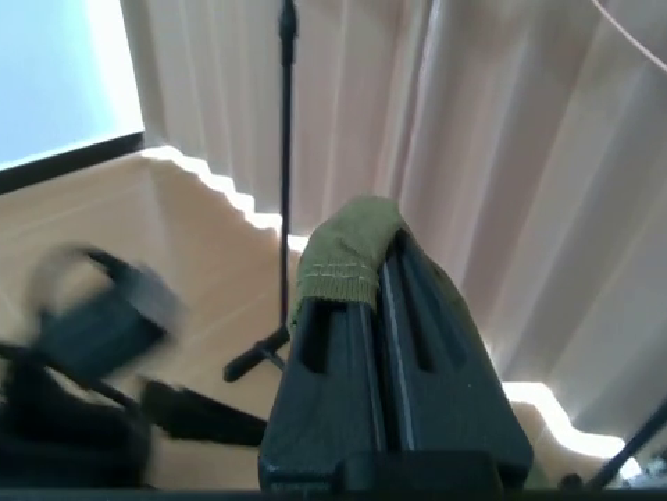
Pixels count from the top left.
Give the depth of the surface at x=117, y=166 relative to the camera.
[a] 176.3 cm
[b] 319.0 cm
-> [a]
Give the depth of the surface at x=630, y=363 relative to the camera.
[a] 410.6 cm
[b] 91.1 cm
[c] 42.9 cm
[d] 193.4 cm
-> [b]
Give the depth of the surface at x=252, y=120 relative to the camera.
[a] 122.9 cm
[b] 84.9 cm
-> [a]
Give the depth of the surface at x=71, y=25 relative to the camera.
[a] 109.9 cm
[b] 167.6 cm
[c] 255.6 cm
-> [b]
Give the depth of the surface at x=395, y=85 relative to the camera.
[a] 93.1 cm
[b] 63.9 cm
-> [a]
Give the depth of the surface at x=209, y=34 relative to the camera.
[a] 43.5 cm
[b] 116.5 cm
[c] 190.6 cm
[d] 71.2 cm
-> [b]
